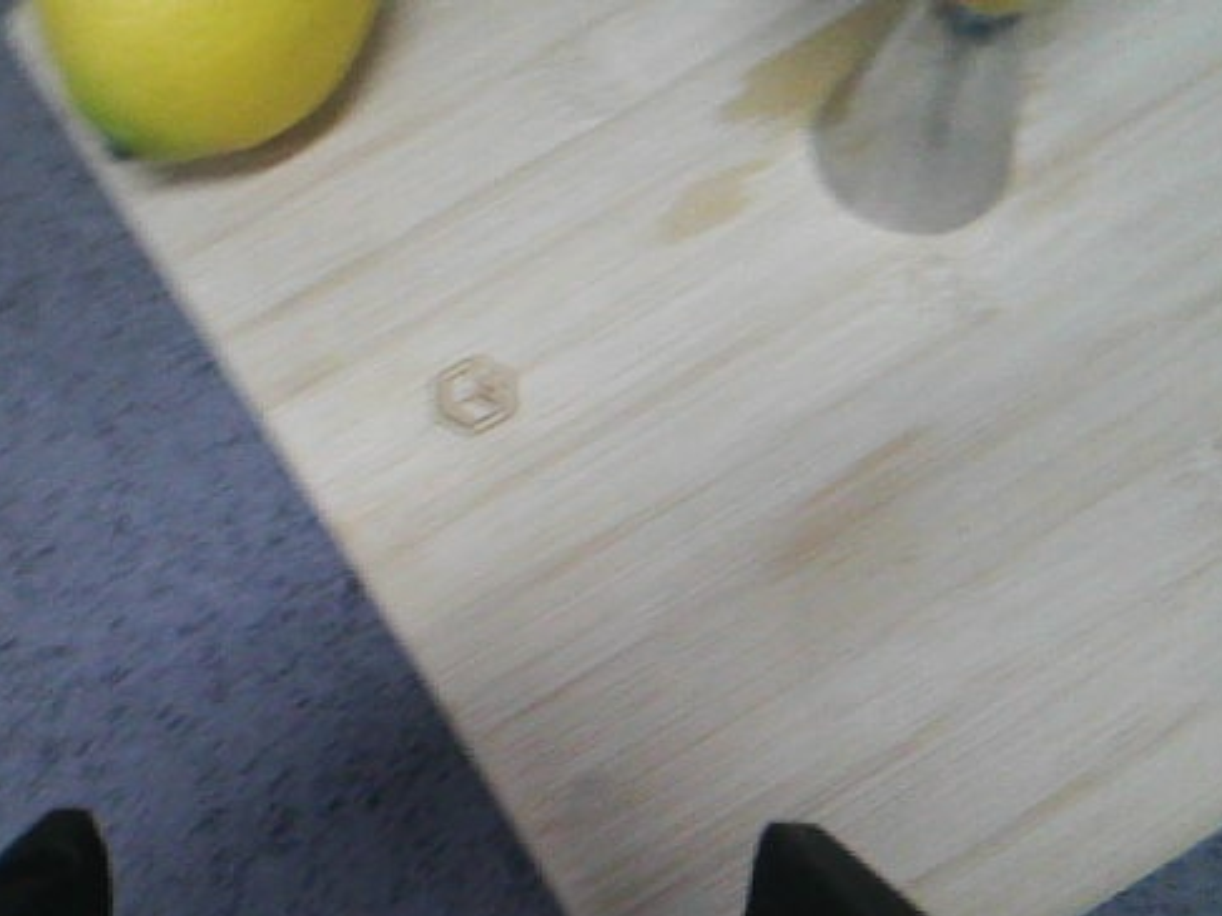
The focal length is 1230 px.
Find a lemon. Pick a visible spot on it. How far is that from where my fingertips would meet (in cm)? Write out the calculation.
Where the fingertips would meet: at (431, 903), depth ≈ 11.6 cm
Lemon: at (174, 76), depth ≈ 23.0 cm
Forward = object depth − fingertip depth = 23.0 − 11.6 = 11.4 cm
Right of the fingertips ≈ -4.8 cm
Down from the fingertips ≈ -12.1 cm
Distance = √(forward² + right² + down²) = √(11.4² + (-4.8)² + (-12.1)²) = 17.3 cm
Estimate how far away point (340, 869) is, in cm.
24.4
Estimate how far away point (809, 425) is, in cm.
24.6
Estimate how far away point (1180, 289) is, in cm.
24.9
